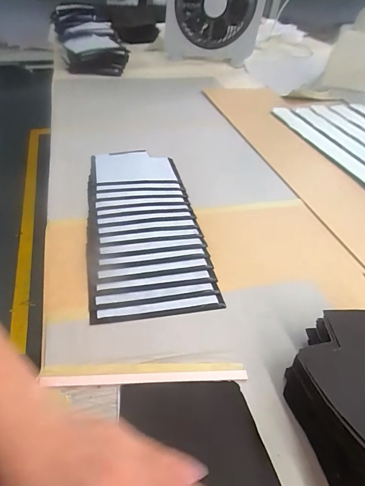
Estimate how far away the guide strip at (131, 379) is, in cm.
32.7
